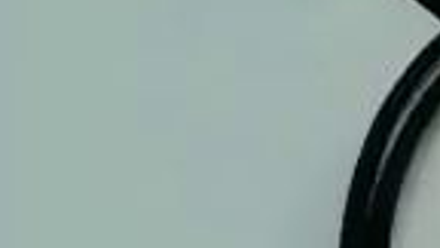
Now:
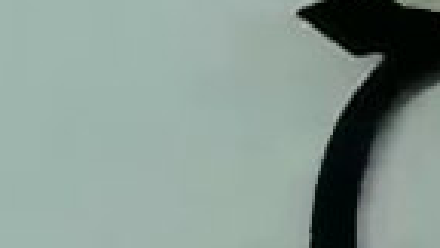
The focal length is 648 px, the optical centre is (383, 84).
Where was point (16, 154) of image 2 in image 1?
[43, 60]
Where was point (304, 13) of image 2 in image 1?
out of view
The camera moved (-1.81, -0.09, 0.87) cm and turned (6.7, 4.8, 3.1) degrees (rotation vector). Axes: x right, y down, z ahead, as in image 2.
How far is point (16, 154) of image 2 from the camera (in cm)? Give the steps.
Match in image 1: (43, 60)
Lens distortion: too large to triangulate
Depth ≈ 19.9 cm
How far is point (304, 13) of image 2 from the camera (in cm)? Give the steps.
Match in image 1: out of view, so can't triangulate
Depth ≈ 26.2 cm
